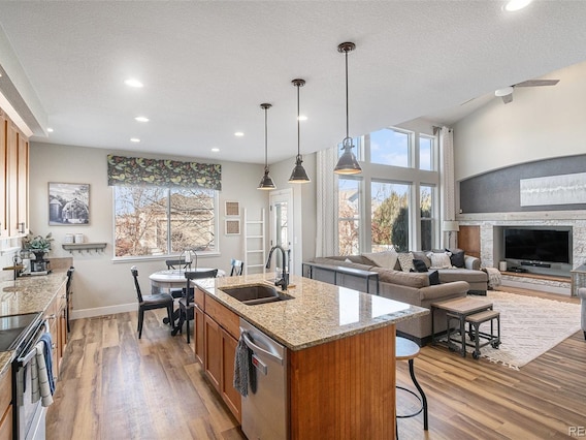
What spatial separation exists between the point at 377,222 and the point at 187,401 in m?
5.51

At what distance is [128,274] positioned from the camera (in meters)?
5.57

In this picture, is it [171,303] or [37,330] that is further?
[171,303]

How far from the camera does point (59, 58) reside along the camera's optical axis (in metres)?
2.44

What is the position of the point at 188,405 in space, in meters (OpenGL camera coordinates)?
(-0.89, -1.58, -2.71)

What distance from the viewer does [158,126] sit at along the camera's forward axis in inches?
164

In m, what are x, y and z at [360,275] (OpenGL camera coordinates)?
(0.97, -0.78, -4.41)

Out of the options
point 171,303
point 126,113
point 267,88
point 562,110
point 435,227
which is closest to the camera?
point 267,88

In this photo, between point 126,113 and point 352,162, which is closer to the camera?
point 352,162

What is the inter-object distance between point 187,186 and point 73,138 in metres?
1.85

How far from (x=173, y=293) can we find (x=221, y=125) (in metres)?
2.59

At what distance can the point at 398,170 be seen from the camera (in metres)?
7.54

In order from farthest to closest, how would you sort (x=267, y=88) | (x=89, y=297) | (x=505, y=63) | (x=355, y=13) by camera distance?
1. (x=89, y=297)
2. (x=267, y=88)
3. (x=505, y=63)
4. (x=355, y=13)

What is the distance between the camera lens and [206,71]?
8.63 feet

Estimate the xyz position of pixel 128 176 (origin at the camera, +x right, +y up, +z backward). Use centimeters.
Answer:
(-284, 76, -554)

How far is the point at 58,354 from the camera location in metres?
3.16

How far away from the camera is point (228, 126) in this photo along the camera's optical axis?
4.13 m

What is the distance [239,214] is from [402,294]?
3805 mm

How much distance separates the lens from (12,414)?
1575mm

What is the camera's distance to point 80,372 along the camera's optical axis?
335 cm

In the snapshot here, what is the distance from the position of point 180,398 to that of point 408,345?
2.03 meters

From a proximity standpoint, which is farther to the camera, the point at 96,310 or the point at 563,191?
the point at 563,191

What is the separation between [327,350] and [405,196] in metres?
6.89
